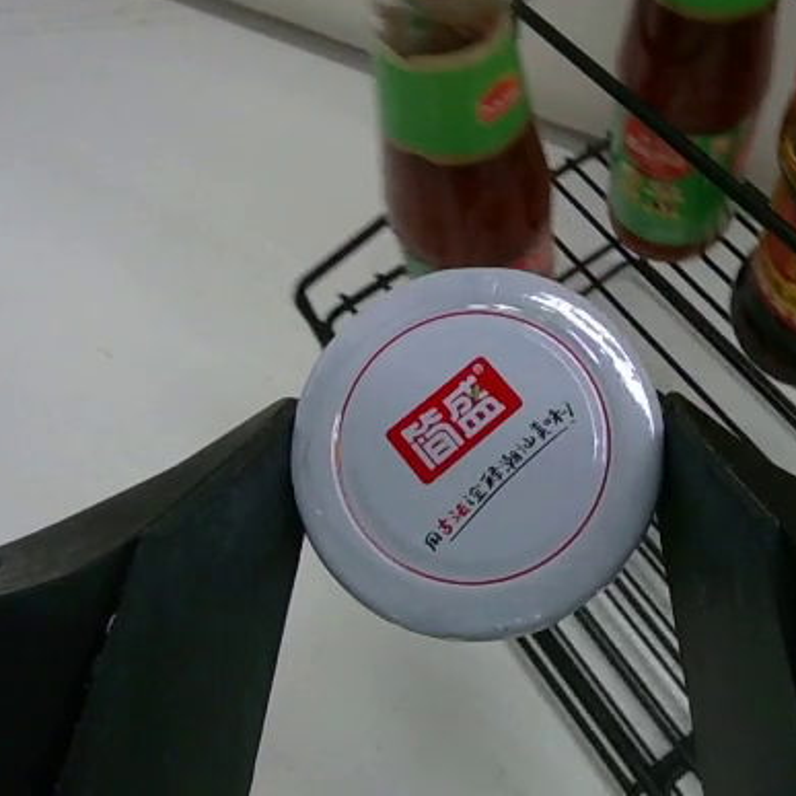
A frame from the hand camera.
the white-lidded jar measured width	2.3 in
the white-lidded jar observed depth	5.2 in
